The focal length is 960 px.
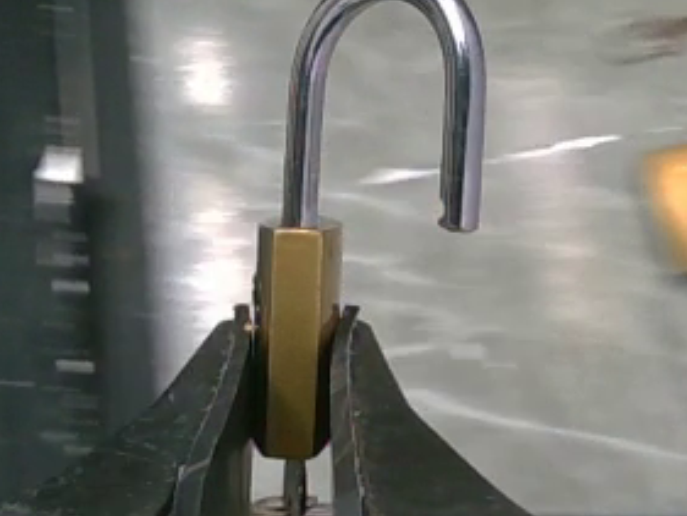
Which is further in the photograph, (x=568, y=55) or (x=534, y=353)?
(x=568, y=55)

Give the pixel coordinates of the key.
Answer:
[292,507]

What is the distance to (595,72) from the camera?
1.460 feet

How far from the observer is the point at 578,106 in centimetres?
44.2

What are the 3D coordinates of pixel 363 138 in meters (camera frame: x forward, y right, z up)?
(0.452, 0.009, 0.057)

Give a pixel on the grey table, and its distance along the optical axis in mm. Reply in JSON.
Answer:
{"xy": [629, 478], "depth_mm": 396}

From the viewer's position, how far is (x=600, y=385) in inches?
16.03

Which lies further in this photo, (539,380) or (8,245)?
(8,245)

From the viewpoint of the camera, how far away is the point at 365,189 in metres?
0.445

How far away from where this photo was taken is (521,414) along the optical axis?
408 mm

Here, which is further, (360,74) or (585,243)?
(360,74)

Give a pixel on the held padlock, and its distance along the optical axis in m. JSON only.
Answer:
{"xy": [297, 343], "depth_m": 0.129}

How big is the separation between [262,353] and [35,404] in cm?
33.5

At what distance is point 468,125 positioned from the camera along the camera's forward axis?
0.429ft

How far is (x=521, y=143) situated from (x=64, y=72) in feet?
0.759

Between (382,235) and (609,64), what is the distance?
0.133 m

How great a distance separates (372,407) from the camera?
0.106 m

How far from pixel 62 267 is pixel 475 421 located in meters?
0.204

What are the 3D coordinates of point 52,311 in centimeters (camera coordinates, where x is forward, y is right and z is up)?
(44.8, -13.6, -2.5)

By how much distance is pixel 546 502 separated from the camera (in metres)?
0.397
